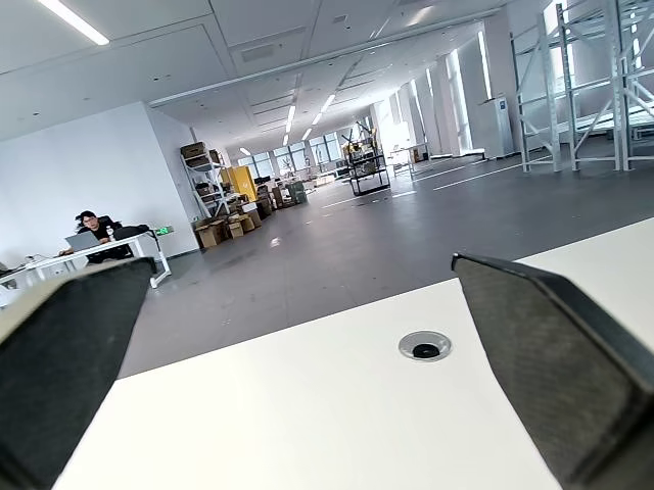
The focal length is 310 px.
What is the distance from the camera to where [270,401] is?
1.227 feet

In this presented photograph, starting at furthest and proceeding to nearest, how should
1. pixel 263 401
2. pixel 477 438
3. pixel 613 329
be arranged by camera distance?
pixel 263 401 → pixel 477 438 → pixel 613 329

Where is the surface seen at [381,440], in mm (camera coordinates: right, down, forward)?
(50, 165, 280)

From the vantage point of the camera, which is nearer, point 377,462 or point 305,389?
point 377,462

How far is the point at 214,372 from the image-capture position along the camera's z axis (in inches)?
18.72

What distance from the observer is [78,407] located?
0.062 meters

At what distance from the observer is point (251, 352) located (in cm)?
50.2

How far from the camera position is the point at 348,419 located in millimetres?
315

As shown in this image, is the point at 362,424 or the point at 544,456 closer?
the point at 544,456

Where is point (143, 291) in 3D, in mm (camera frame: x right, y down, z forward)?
(-52, 9, 88)

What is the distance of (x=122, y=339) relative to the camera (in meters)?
0.078

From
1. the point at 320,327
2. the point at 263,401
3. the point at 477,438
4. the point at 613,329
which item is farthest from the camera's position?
the point at 320,327

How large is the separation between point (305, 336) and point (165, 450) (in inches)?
9.24

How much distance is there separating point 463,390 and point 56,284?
1.116ft

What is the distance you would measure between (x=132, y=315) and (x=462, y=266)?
92 mm

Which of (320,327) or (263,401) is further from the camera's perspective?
(320,327)

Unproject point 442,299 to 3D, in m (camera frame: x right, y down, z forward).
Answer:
(0.189, 0.066, 0.500)

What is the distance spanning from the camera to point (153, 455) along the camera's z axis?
33.9 cm

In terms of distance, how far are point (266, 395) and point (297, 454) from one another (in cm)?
10.9

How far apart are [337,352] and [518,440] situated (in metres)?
0.235

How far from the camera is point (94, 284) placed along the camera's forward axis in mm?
68

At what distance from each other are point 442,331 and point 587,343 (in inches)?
15.68

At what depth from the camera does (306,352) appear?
1.504 ft
